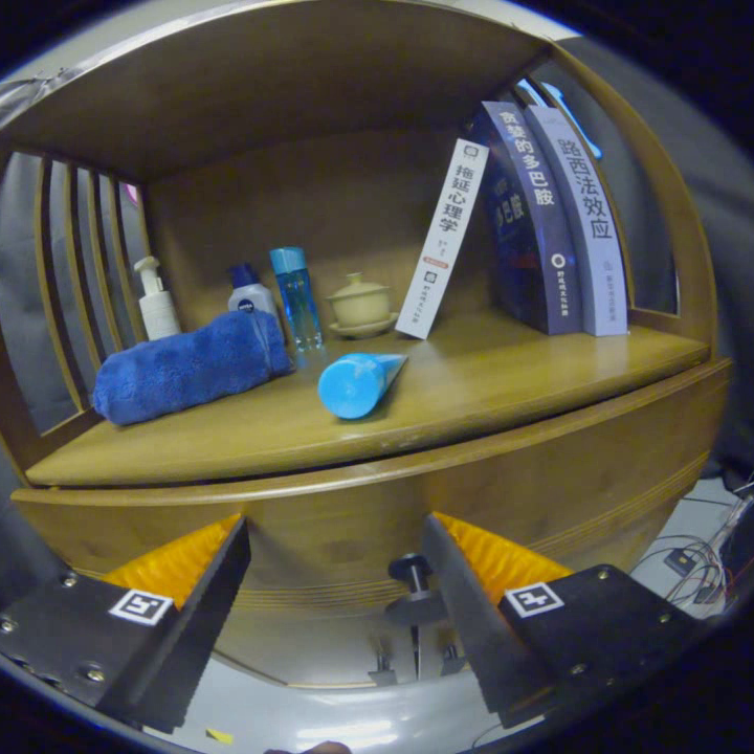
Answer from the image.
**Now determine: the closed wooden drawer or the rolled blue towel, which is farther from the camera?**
the rolled blue towel

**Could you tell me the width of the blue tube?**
~3.2 cm

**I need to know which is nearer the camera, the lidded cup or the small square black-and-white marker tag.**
the small square black-and-white marker tag

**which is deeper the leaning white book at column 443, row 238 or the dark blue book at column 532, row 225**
the leaning white book

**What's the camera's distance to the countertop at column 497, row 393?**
~16.8 cm

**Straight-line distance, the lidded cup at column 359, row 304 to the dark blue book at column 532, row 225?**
~21.2 cm

